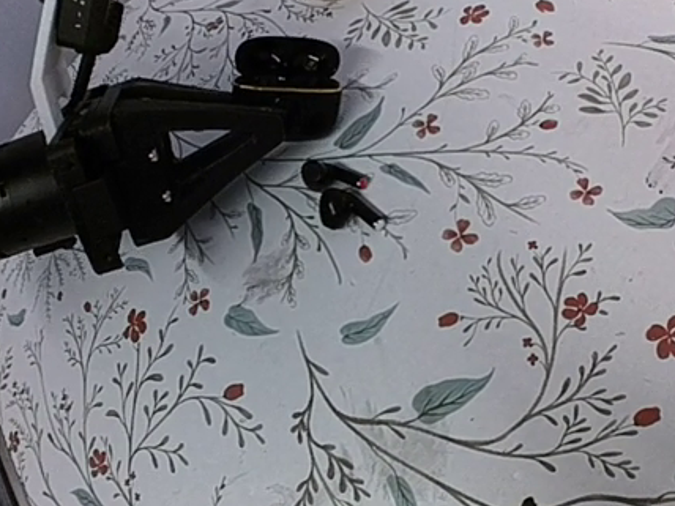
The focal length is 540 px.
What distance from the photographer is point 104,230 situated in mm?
221

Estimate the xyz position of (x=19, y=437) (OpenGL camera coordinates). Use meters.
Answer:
(-0.204, -0.114, -0.289)

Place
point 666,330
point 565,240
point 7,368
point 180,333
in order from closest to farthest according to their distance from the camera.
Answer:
point 666,330 < point 565,240 < point 180,333 < point 7,368

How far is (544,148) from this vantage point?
0.702 feet

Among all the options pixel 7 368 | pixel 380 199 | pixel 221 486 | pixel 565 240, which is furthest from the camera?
pixel 7 368

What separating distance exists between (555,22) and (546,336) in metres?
0.16

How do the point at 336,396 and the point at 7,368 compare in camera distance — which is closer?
the point at 336,396

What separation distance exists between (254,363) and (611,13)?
0.796 feet

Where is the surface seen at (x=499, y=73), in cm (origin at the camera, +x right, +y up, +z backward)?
(7.7, 8.7, -24.2)

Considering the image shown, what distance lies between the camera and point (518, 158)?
218mm

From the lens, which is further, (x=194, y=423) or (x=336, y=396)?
(x=194, y=423)

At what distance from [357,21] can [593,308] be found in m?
0.22

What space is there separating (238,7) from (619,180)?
308 millimetres

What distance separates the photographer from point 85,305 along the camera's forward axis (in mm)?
307

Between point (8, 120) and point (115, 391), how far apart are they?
0.44m

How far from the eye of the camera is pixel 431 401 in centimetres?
19.1

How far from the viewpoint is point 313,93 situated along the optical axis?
0.25 meters

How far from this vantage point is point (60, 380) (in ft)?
0.95

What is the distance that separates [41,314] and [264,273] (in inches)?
7.23

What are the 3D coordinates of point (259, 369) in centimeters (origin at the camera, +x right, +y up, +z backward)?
(-3.5, -5.1, -23.1)

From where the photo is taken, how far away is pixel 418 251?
0.22 meters

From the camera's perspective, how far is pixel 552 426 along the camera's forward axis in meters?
0.17

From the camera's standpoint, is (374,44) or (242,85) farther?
(374,44)
